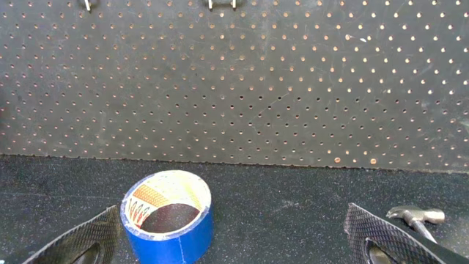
[request] To push the tape roll at [170, 233] toward the gripper, which side of it should your hand go on, right or left, as seen from the camera?
A: right
B: left
[reply] B: left
[request] After a left-right flip of the image, is the hammer at [414, 215] to the left or right of the tape roll at [170, 233]?
A: right
B: left
[reply] B: left
[request] Scanning the gripper right-to-left across the camera view, does it line up with the hammer at [414, 215] before or after crossing where it is now?
A: before
B: after
[reply] A: before
